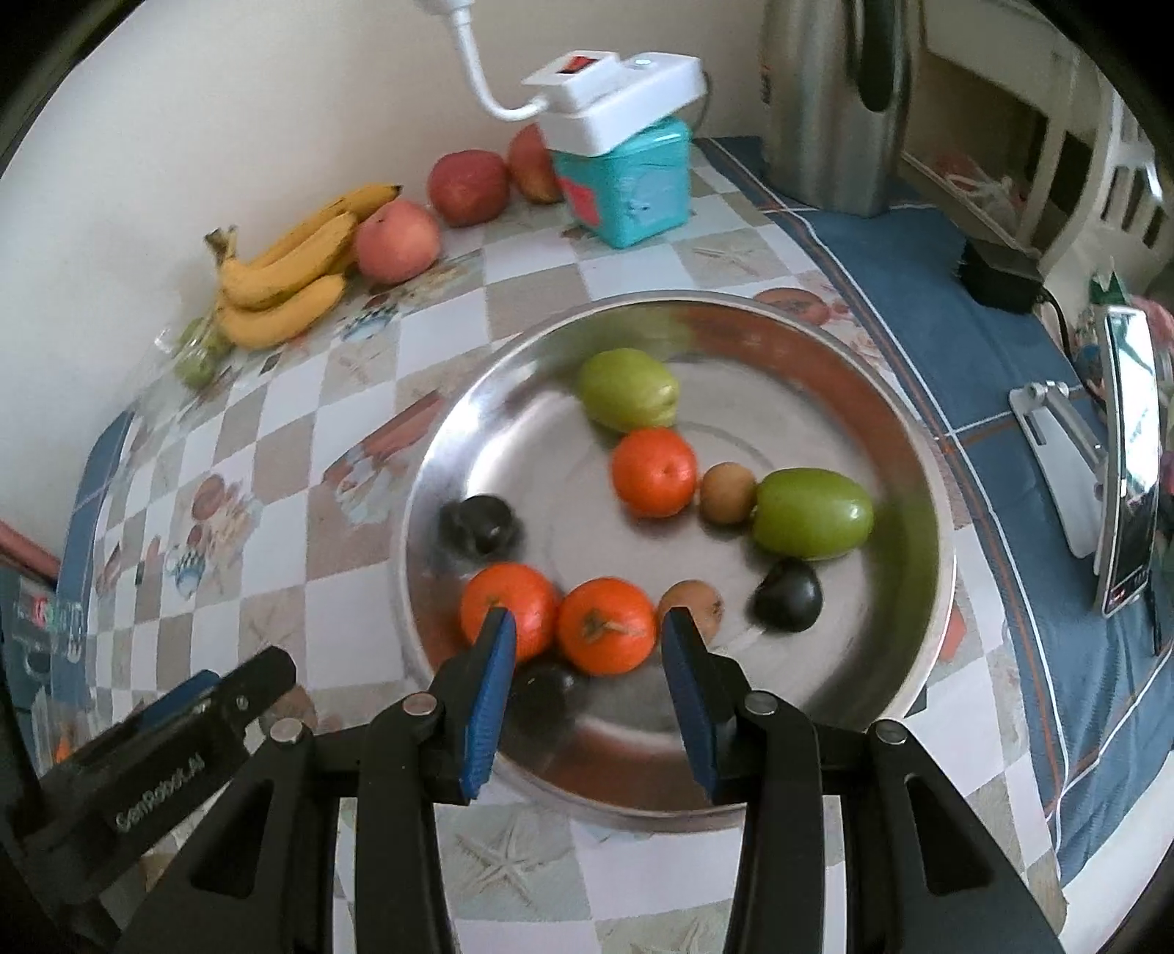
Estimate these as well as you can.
In the real scene, the dark plum seen at x=538, y=693 and the orange seen at x=653, y=472 are separated by 9.4 cm, point to point.
The depth of the round steel tray is 13.8 cm.
The round steel tray seen at x=916, y=588 and the teal box seen at x=631, y=183 sit about 26.9 cm from each other.
The orange is roughly 3.6 cm across.
The dark plum is at a depth of 15.6 cm.
